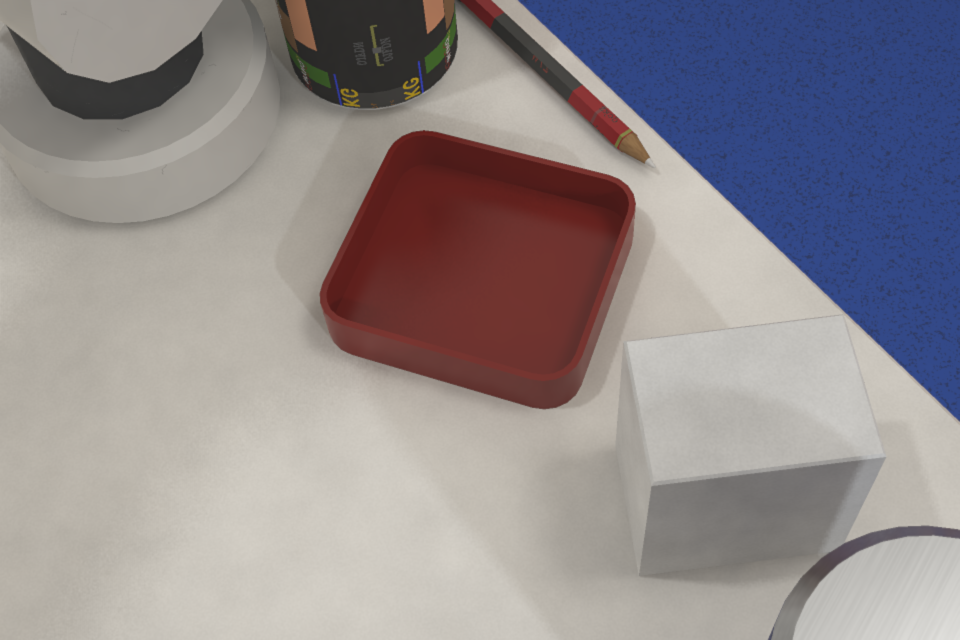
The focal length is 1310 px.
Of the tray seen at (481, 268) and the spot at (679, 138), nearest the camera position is the tray seen at (481, 268).
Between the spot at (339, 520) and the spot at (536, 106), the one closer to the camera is the spot at (339, 520).
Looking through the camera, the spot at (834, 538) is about 391 mm away.
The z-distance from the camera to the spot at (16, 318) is 462 mm.
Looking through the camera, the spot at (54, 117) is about 463 mm away.
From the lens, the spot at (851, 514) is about 376 mm away.
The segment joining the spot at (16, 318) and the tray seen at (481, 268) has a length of 165 mm.
